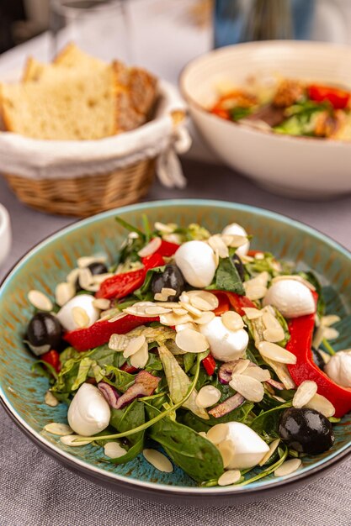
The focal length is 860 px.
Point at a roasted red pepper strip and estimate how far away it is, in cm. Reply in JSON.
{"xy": [103, 331], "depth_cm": 44.1}
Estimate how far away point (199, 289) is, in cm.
45.2
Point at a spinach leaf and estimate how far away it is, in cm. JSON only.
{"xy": [187, 448], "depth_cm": 39.3}
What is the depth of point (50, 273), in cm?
50.6
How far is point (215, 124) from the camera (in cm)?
61.4
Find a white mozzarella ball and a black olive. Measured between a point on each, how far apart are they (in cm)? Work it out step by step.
White mozzarella ball: pixel (238, 444), depth ≈ 39.2 cm
Black olive: pixel (305, 430), depth ≈ 39.5 cm
Offset across the image ≈ 3.2 cm
Depth offset = 39.5 - 39.2 = 0.3 cm
Total distance = sqrt(offset across the image^2 + depth offset^2) = sqrt(3.2^2 + 0.3^2) = 3.2 cm
